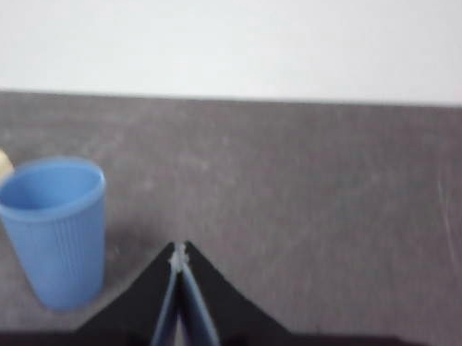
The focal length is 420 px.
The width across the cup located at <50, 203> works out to 7 centimeters.
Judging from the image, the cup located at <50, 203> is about 12 centimeters long.
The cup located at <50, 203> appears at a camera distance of 36 centimeters.
